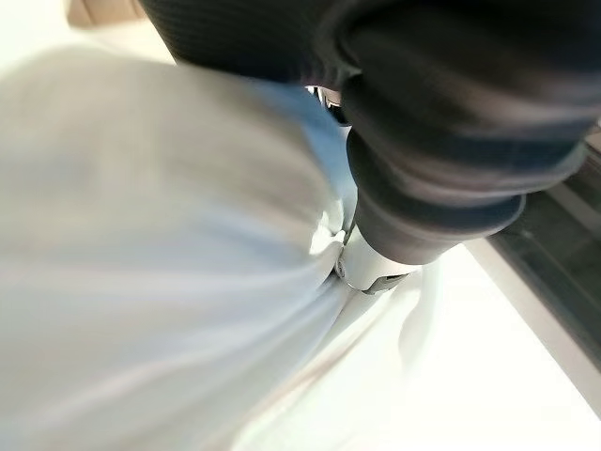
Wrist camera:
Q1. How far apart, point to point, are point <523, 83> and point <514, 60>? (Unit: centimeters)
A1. 0.9 cm.

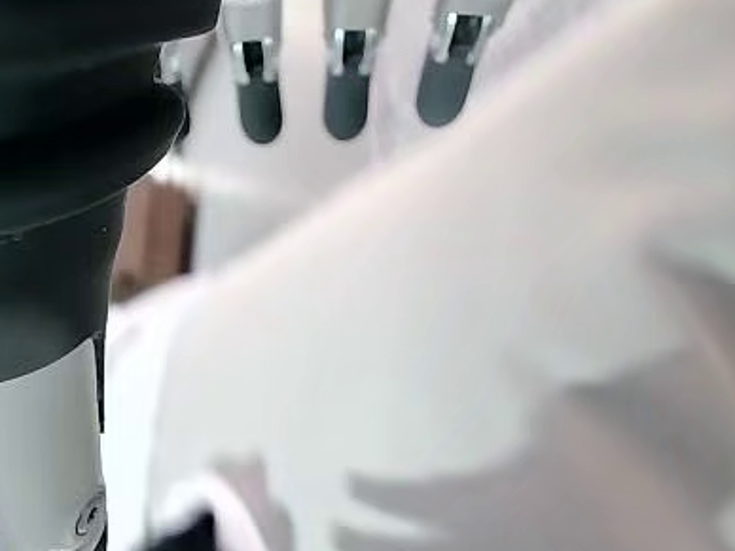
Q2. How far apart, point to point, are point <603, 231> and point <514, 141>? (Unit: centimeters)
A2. 8.9 cm.

